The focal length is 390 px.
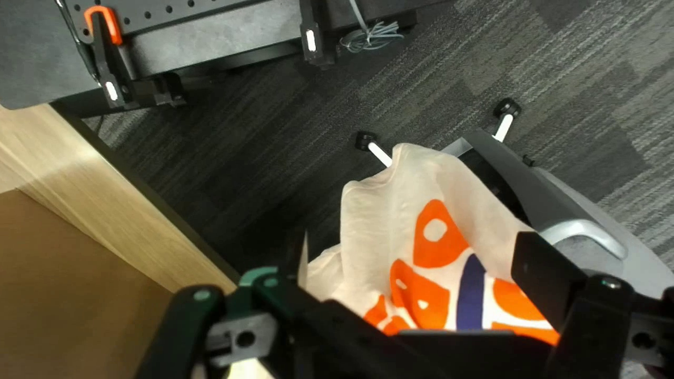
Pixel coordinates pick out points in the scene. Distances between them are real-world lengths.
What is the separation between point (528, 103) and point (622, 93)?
257mm

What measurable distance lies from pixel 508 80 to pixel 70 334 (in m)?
1.203

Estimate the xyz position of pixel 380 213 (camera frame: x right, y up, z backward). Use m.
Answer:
(0.037, -0.019, -0.338)

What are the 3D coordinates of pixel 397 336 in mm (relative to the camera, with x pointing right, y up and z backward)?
(14, -36, -95)

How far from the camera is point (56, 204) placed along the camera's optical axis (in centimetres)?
60.6

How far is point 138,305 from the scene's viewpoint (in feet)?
1.890

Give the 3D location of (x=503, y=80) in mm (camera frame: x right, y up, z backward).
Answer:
(498, 336, -1168)

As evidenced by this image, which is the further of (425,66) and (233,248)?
(233,248)

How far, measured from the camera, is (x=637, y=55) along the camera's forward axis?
3.615ft

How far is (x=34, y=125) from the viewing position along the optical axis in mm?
569

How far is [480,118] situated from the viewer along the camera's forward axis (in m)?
1.210

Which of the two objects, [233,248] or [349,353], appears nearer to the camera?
[349,353]

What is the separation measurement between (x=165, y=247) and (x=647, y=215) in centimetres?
140.5

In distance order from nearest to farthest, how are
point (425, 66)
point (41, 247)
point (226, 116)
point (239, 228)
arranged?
1. point (41, 247)
2. point (425, 66)
3. point (226, 116)
4. point (239, 228)

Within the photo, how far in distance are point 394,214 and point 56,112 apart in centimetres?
53.6

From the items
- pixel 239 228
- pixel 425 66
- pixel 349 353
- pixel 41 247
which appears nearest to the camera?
pixel 349 353

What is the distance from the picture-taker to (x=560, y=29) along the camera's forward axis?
1.105m

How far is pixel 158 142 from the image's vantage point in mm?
1345

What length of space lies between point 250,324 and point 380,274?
0.495 ft

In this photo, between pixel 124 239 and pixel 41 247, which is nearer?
pixel 41 247

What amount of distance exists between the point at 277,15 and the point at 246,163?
0.964 metres

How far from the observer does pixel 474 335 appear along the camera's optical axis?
0.096m

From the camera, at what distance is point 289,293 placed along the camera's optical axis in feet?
0.357
